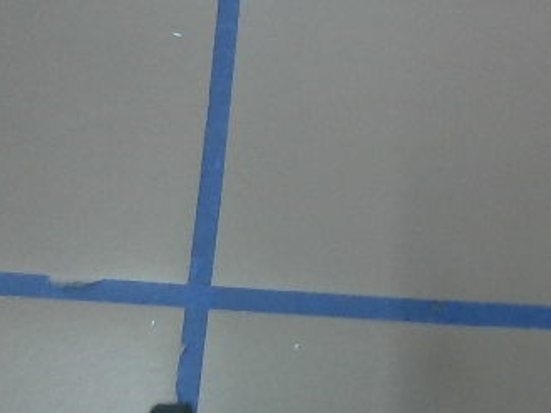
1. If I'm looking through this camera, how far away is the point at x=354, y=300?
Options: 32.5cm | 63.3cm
32.5cm
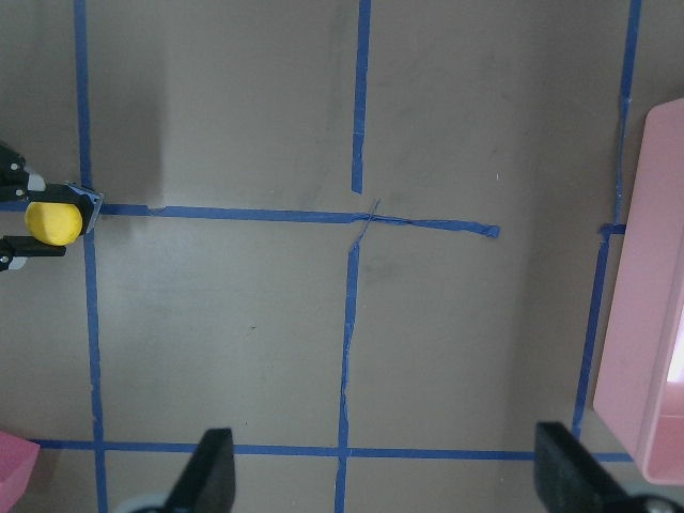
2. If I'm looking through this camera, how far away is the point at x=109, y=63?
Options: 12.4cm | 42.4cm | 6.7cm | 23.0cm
42.4cm
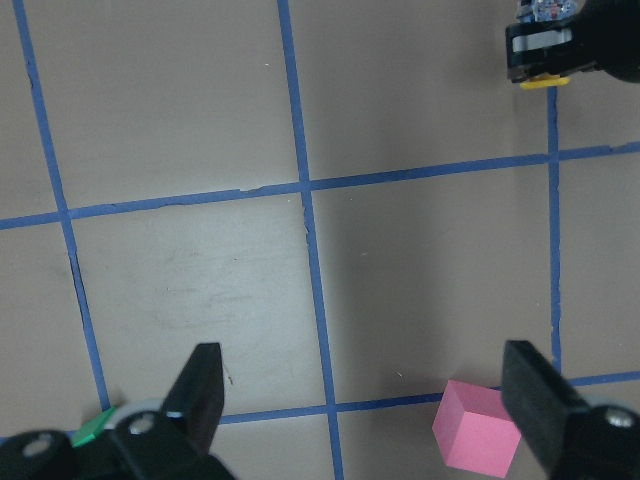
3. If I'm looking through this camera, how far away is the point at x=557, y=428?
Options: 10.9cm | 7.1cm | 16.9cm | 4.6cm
10.9cm
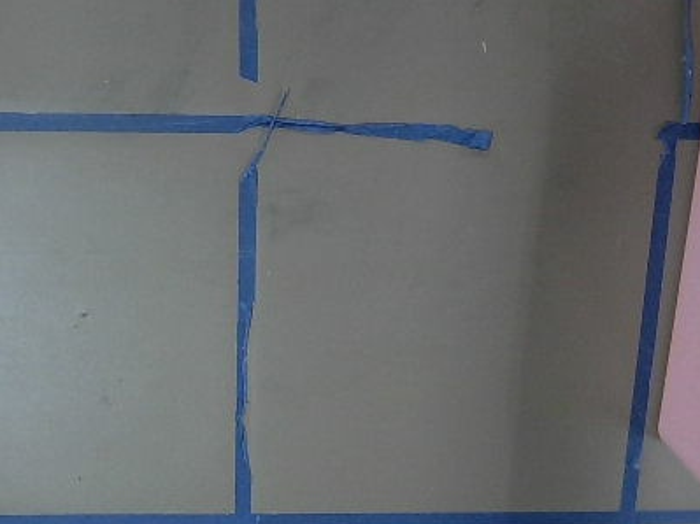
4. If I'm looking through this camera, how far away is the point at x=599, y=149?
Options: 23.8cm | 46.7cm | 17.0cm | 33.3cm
46.7cm
